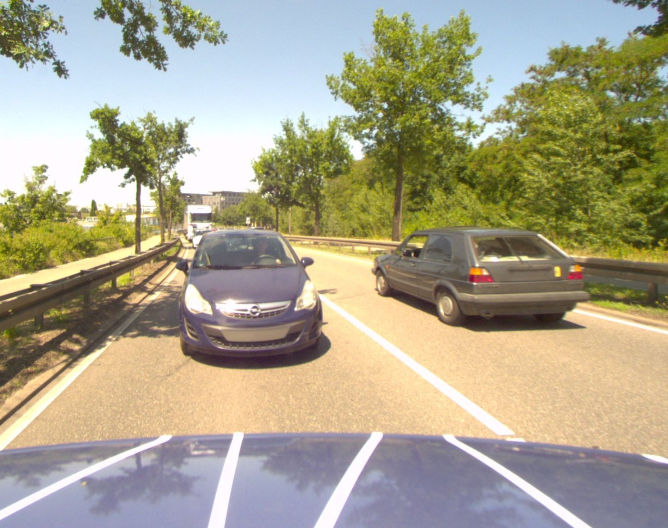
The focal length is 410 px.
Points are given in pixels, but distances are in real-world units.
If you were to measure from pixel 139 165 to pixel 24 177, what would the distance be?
32.5 ft

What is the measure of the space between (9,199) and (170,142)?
10838 millimetres

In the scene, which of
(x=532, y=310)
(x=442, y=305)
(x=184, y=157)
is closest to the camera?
(x=532, y=310)

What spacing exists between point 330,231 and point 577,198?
2597 centimetres

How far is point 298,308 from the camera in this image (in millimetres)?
4663

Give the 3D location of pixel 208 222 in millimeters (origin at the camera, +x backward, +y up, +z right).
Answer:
(-41274, 4285, -13465)

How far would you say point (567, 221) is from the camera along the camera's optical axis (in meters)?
21.8

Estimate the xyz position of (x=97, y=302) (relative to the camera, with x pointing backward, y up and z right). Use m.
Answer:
(-7.90, -0.85, -5.03)

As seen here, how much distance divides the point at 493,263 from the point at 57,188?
20.7 m

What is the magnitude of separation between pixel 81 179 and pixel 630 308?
14.5 metres

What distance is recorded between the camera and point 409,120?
15207 mm

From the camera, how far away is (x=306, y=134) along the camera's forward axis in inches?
1105

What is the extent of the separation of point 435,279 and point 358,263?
10.7 metres

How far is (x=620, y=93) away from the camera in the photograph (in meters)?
23.9

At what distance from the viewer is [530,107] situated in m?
25.3

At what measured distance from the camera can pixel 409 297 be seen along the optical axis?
7.49 metres

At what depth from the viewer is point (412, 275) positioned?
7.55 meters

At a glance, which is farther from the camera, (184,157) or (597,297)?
(184,157)

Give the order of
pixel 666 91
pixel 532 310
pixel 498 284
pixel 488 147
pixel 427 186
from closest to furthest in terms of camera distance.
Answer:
1. pixel 532 310
2. pixel 498 284
3. pixel 666 91
4. pixel 488 147
5. pixel 427 186

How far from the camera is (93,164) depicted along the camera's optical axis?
13062 millimetres

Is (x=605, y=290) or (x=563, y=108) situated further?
(x=563, y=108)

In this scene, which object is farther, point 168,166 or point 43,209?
point 168,166

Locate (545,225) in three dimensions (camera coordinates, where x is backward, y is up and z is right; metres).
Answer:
(-20.20, 1.79, 8.60)
